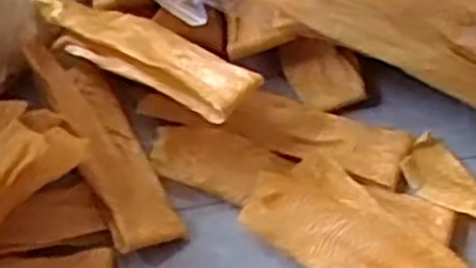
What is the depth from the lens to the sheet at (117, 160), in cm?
86.8
